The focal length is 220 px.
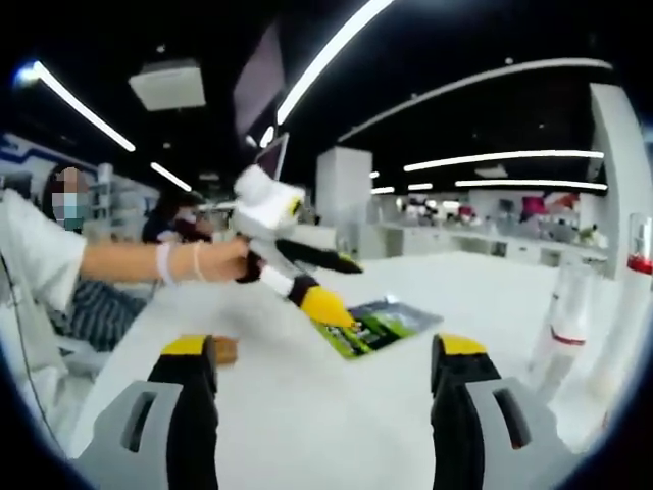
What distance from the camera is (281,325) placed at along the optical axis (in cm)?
27.0

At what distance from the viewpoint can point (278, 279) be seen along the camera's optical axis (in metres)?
0.197

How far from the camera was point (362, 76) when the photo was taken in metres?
2.325

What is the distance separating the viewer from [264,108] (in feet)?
2.118

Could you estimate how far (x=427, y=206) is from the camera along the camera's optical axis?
501.1 cm

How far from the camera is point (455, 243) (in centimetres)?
239.7

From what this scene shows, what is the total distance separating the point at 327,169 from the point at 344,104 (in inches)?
75.42

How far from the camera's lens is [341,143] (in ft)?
15.432

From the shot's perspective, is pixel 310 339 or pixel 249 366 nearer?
pixel 249 366

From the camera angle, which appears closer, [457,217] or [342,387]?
[342,387]

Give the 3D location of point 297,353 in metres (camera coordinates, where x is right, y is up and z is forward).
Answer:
(-0.029, -0.116, 0.207)

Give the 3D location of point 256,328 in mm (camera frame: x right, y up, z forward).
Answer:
(-88, -109, 256)

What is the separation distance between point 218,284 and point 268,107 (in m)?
0.601

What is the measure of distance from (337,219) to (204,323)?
179.36 inches

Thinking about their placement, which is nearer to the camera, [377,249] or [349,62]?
[349,62]

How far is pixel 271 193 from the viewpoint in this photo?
0.220 meters

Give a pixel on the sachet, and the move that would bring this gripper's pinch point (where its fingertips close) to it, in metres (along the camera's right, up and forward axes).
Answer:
(383, 325), offset (0.066, -0.052, 0.139)

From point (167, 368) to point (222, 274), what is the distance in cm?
20.1
